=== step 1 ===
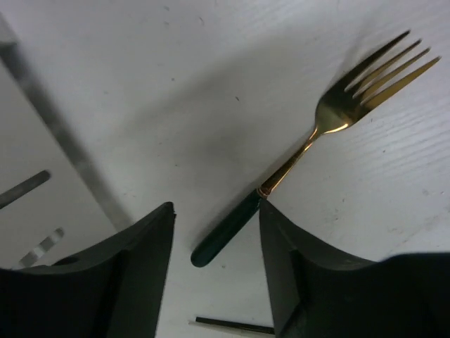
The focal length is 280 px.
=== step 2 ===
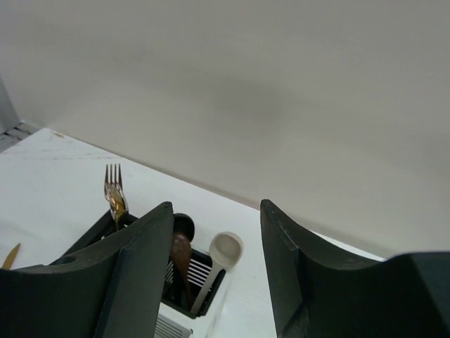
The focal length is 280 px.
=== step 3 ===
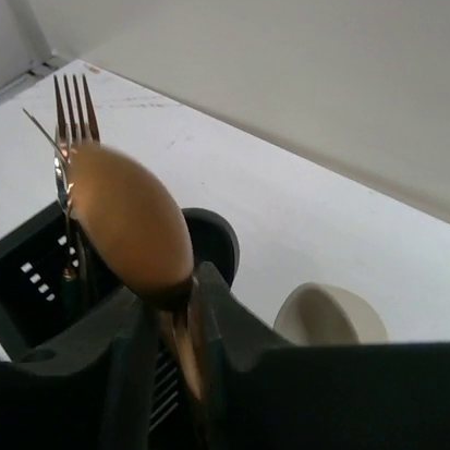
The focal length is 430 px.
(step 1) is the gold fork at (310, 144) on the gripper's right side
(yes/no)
Yes.
